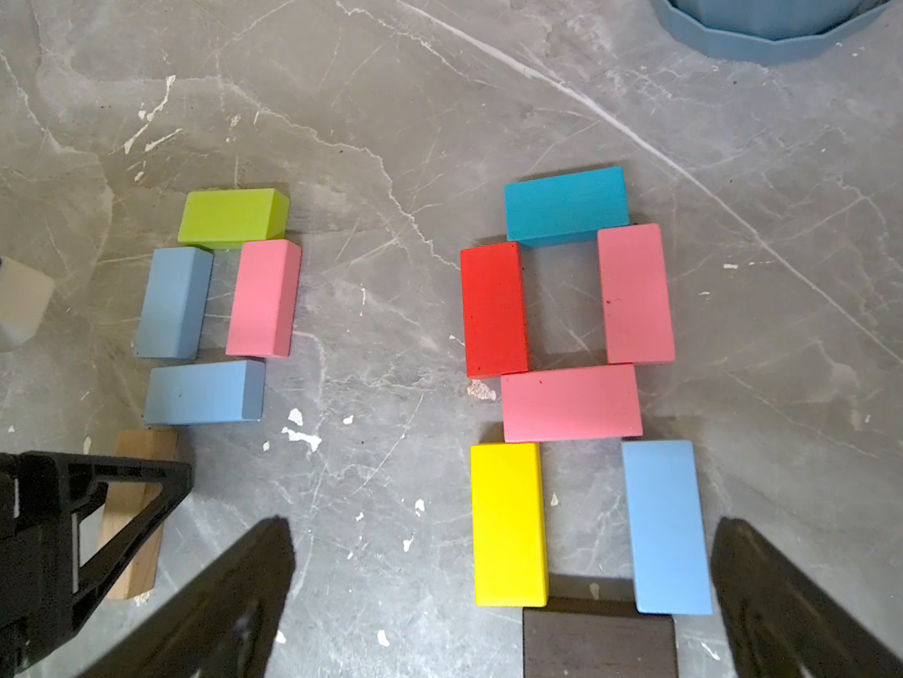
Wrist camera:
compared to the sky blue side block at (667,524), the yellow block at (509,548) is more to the left in this shot.
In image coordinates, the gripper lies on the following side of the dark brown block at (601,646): left.
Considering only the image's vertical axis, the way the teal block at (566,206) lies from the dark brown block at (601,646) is up.
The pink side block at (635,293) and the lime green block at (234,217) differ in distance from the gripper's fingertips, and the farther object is the lime green block.
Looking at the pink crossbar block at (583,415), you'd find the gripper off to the left in this shot.
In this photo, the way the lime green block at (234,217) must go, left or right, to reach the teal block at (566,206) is right.
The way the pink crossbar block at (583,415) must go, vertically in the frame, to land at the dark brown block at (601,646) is down.
